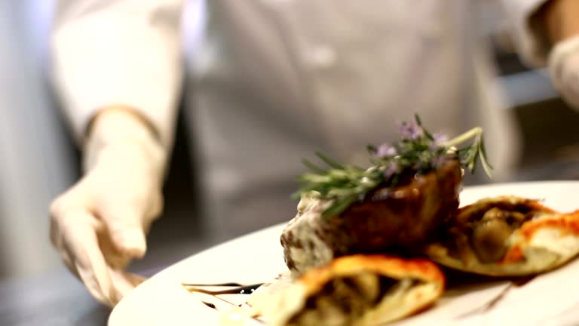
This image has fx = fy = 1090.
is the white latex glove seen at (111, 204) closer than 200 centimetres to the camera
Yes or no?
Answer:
yes
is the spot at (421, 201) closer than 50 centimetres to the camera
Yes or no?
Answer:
no
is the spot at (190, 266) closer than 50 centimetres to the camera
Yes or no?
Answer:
no
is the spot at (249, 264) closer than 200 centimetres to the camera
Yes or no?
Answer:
yes
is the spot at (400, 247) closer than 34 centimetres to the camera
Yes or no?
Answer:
no
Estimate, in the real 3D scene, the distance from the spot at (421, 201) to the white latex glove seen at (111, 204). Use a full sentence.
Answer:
Between the spot at (421, 201) and the white latex glove seen at (111, 204), the distance is 15 inches.
